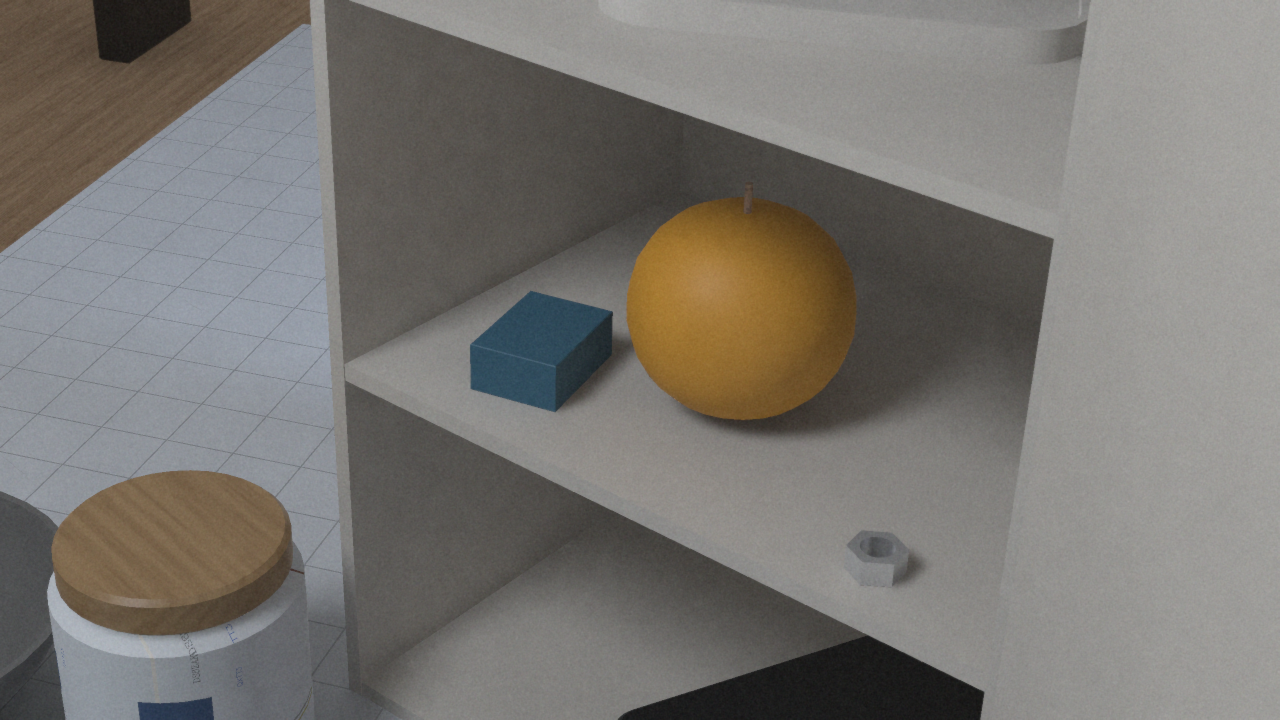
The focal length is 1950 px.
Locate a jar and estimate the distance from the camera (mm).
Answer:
(181,603), 638 mm

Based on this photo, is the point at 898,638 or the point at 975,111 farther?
the point at 898,638

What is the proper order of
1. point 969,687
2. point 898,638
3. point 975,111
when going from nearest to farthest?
point 975,111, point 898,638, point 969,687

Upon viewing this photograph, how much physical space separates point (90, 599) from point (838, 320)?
10.31 inches

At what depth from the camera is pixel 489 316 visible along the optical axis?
0.70 meters

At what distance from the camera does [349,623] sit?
728 mm

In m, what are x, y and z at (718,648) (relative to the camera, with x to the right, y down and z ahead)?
(0.031, 0.113, 0.763)

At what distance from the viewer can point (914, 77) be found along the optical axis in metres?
0.54

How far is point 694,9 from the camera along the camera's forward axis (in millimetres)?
560

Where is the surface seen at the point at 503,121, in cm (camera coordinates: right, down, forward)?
(-4.9, -8.5, 69.2)

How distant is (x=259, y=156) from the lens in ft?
3.82

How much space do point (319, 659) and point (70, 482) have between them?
17.4 centimetres

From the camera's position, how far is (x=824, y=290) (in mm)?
612

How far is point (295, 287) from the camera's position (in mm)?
1024

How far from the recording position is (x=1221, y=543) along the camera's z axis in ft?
1.14

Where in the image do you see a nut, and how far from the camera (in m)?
[876, 558], 0.565 m

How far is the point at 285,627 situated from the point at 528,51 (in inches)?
9.10

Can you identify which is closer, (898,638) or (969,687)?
(898,638)

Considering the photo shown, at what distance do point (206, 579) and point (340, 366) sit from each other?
8.5 centimetres
